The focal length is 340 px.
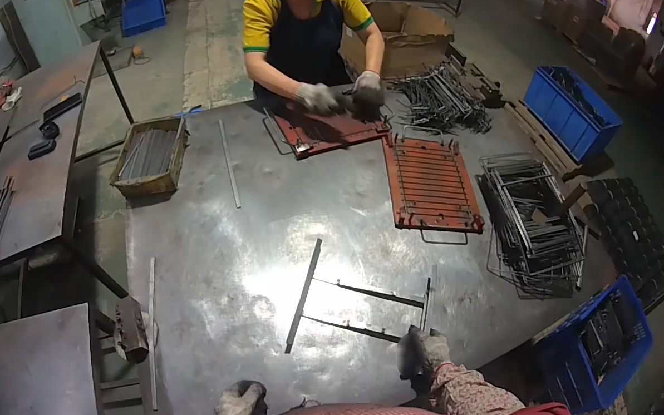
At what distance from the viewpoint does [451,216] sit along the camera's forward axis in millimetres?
845

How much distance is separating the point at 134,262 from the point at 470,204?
873mm

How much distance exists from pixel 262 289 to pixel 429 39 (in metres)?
1.728

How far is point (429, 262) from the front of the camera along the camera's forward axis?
774 mm

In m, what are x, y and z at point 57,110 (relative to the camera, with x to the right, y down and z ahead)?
(-0.949, -0.387, 0.898)

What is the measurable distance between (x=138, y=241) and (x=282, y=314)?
40.3 centimetres

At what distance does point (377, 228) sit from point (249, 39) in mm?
691

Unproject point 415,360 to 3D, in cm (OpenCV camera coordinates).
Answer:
(17.8, 30.5, 63.5)

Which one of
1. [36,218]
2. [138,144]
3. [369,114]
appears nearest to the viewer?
[36,218]

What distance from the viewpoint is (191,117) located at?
1007mm

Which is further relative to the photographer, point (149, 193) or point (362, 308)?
point (149, 193)

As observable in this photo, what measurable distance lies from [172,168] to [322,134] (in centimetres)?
42.5

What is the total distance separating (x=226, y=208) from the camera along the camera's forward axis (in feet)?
2.671

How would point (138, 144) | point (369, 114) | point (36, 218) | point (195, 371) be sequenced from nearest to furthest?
point (195, 371)
point (36, 218)
point (138, 144)
point (369, 114)

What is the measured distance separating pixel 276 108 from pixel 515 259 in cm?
81.2

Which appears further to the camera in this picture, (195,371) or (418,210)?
(418,210)

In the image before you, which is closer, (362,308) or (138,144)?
(362,308)

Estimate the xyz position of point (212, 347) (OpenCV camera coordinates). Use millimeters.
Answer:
(-235, 277, 609)

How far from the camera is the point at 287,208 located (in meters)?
0.833

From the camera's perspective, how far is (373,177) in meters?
0.908

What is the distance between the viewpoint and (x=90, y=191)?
1685 mm

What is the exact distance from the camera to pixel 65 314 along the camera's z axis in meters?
0.477

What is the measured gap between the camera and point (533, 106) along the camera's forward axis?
2.162 metres
